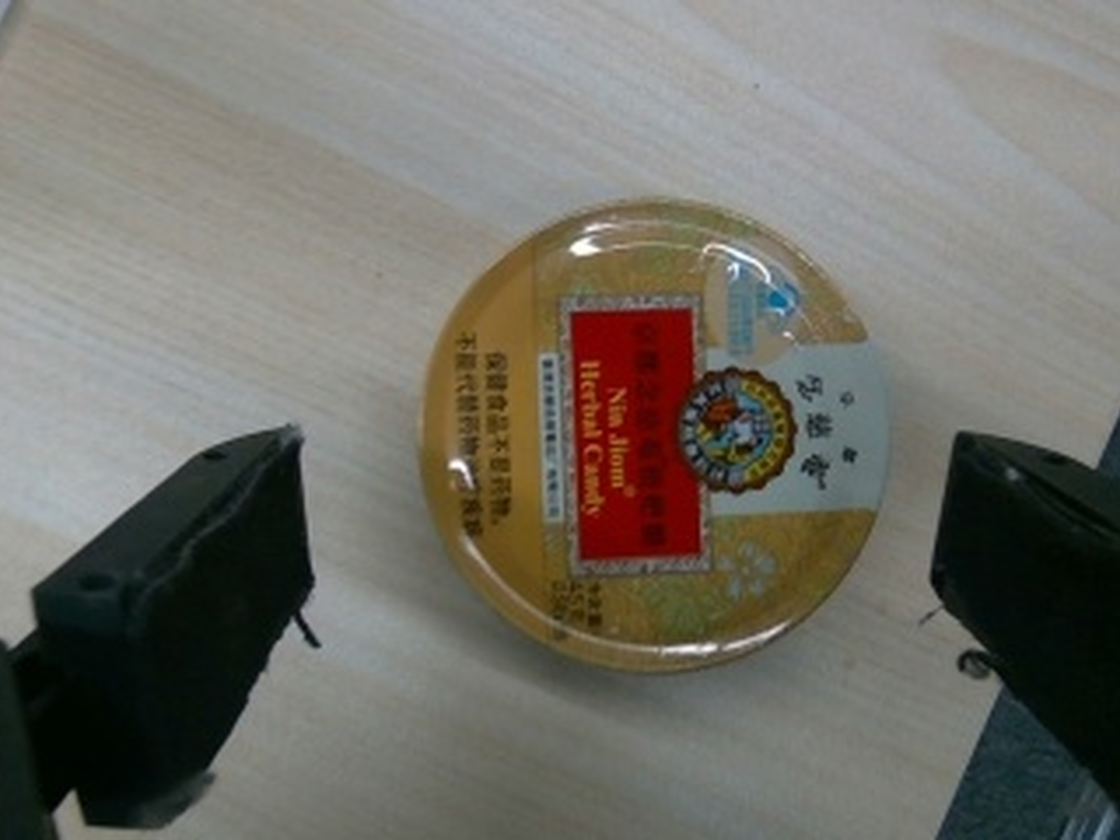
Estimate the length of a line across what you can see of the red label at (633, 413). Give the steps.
Physical span ≈ 3.6 cm
Edges: (629, 309), (639, 557)
Apparent span = √((639 - 629)² + (557 - 309)²) = 248 px
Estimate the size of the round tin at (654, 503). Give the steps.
Physical span ≈ 6.7 cm
Edges: (654, 201), (654, 670)
Apparent span = 670 - 201 = 469 px
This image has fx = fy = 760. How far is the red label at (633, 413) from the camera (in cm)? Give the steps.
Distance from the camera = focal length · physical span / apparent span = 760 · 3.6 / 248 = 11.0 cm
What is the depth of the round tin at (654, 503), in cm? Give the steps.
Distance from the camera = focal length · physical span / apparent span = 760 · 6.7 / 469 = 10.9 cm
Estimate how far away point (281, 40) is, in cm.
13.2
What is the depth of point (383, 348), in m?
0.132
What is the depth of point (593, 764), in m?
0.133
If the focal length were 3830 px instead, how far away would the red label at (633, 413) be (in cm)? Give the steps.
Distance from the camera = focal length · physical span / apparent span = 3830 · 3.6 / 248 = 55.6 cm
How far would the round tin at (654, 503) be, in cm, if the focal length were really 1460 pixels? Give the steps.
Distance from the camera = focal length · physical span / apparent span = 1460 · 6.7 / 469 = 20.9 cm
